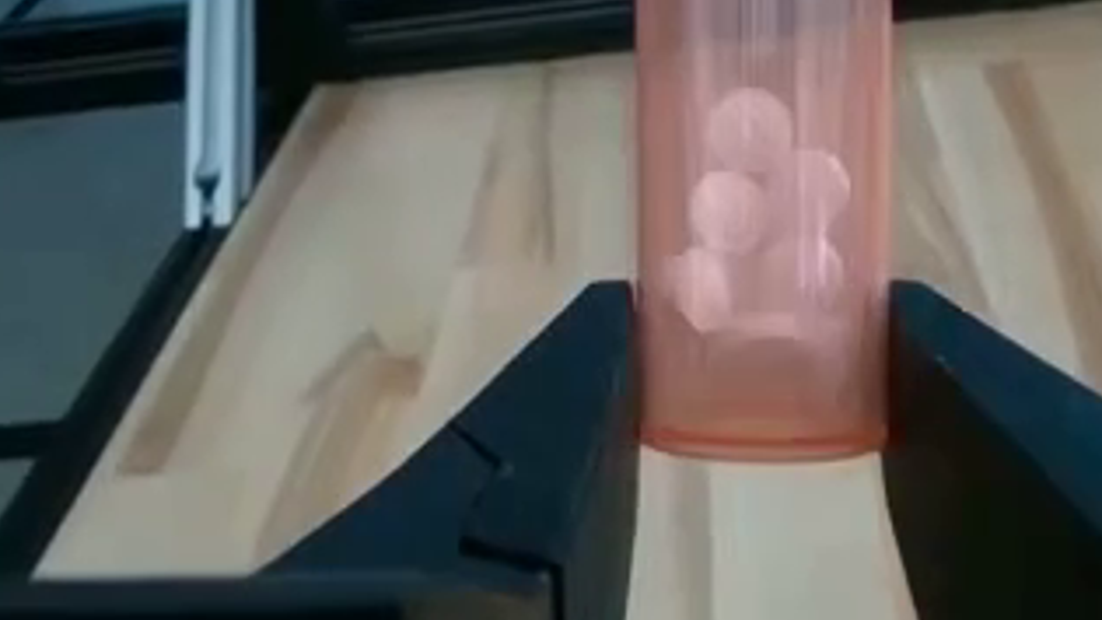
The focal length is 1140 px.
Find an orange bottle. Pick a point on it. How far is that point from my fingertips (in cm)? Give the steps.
Where the fingertips would meet: at (785, 342), depth ~ 10.9 cm
Orange bottle: at (753, 176), depth ~ 9.2 cm
Forward = object depth - fingertip depth = 9.2 - 10.9 = -1.7 cm
Right of the fingertips ~ -0.4 cm
Down from the fingertips ~ -1.6 cm
Distance = sqrt(forward**2 + right**2 + down**2) = sqrt((-1.7)**2 + (-0.4)**2 + (-1.6)**2) = 2.4 cm
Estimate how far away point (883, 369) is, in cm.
9.8
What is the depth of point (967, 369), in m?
0.09
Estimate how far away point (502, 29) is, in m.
0.52
